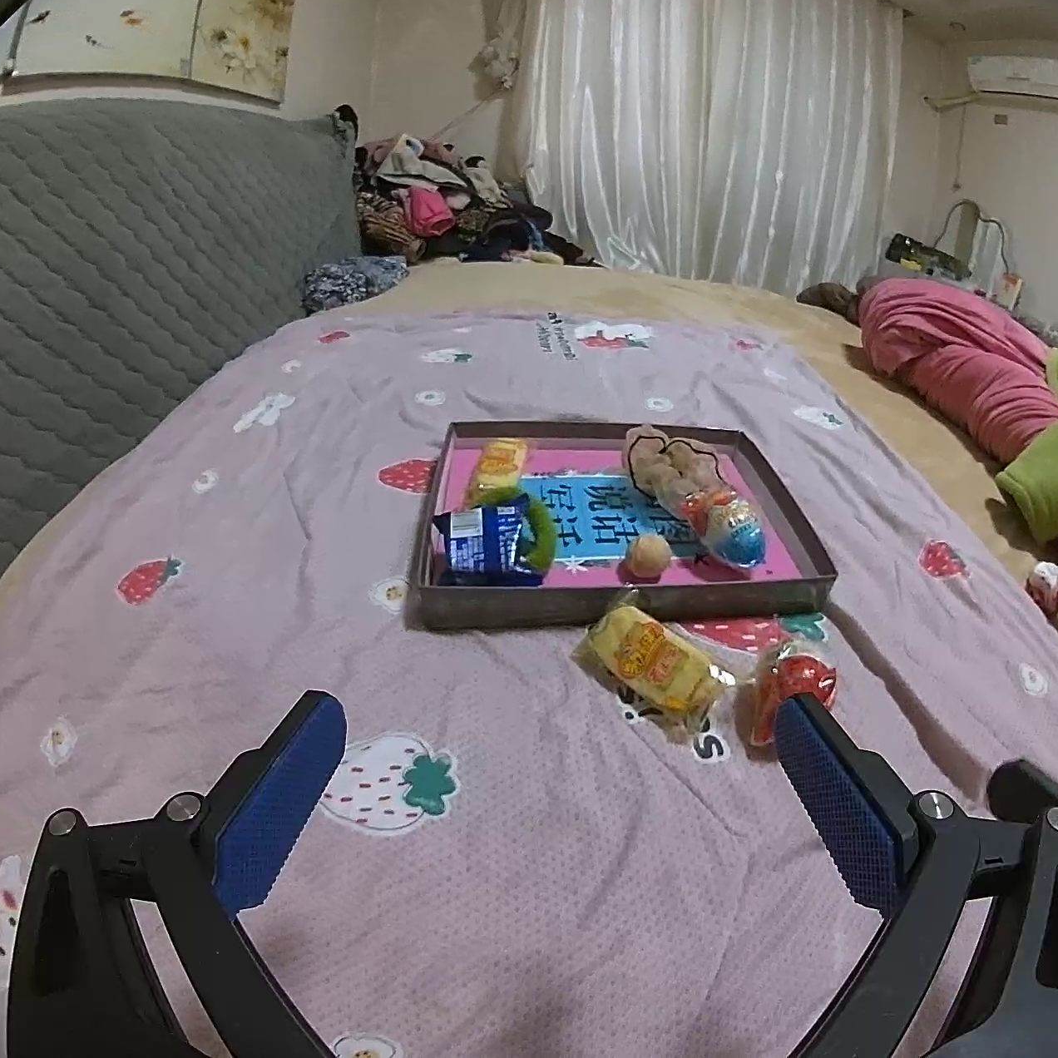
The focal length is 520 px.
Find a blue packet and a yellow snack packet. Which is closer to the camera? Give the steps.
Blue packet: at (482, 541), depth ≈ 33.9 cm
Yellow snack packet: at (500, 462), depth ≈ 43.9 cm
Compare the depths: 33.9 < 43.9
Answer: blue packet
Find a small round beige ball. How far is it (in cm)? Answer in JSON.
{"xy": [648, 556], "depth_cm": 36.2}
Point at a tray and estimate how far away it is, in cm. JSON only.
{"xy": [574, 459], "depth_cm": 50.1}
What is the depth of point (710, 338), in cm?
86.2
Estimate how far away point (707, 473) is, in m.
0.437
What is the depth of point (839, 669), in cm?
31.1
